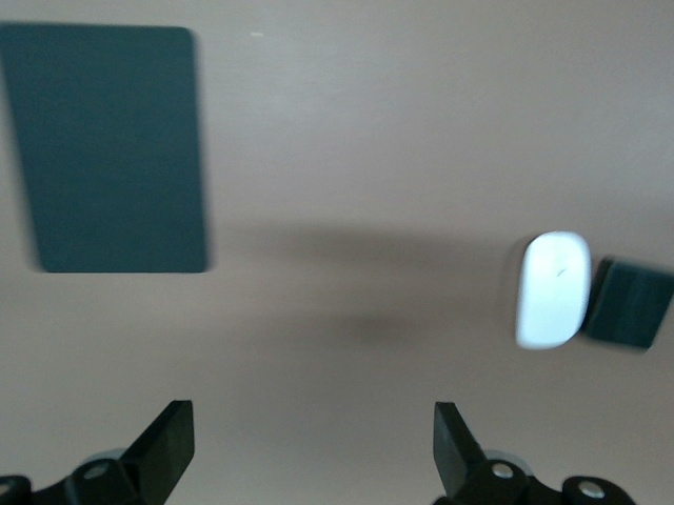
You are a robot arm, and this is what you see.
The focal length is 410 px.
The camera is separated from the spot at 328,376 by 41.3 cm.
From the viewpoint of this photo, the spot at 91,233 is 36.8 cm away.
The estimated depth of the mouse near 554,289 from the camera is 38.1 cm.
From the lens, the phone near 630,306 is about 39.6 cm away.
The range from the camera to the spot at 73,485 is 10.1 cm.
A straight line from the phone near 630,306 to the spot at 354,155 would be 30.7 cm long.
